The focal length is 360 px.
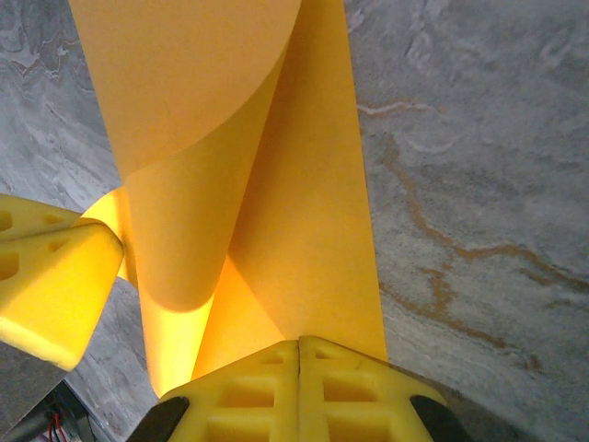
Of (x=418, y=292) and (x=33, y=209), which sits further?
(x=33, y=209)

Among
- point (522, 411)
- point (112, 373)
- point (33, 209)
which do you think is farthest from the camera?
point (112, 373)

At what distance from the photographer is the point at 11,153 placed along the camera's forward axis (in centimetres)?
24.0

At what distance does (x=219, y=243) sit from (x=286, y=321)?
0.088ft

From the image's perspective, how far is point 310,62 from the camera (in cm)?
6.7

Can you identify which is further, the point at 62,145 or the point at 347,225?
the point at 62,145

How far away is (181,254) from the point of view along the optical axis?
9.2 centimetres

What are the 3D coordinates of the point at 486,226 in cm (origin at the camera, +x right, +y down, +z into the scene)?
(3.0, 0.1, 5.6)

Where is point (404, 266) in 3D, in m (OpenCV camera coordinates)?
(0.021, 0.009, 0.068)

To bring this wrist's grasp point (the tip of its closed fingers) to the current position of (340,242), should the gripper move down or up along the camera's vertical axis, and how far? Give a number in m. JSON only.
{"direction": "up", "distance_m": 0.031}

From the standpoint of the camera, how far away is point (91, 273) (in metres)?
0.11

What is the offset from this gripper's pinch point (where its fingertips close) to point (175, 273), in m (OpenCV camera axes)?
(-0.033, -0.021, 0.002)

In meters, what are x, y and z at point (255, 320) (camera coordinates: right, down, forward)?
(-0.012, 0.028, 0.102)

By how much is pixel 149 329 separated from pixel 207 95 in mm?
77

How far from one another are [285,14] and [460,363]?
73mm

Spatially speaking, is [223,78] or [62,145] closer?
[223,78]

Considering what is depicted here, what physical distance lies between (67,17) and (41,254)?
91 mm

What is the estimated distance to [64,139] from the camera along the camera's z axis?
0.547 ft

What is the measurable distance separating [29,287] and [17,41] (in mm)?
148

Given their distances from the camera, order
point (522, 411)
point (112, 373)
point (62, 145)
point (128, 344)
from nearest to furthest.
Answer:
point (522, 411)
point (62, 145)
point (128, 344)
point (112, 373)

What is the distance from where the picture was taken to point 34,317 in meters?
0.09

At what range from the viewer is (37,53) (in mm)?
159

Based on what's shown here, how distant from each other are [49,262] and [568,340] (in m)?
0.12

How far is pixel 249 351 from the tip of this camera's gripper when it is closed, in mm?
23

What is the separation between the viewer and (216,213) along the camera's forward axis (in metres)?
0.09

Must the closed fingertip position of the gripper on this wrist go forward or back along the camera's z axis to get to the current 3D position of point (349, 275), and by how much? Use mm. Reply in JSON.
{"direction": "back", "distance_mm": 17}

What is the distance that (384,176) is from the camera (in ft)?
0.21
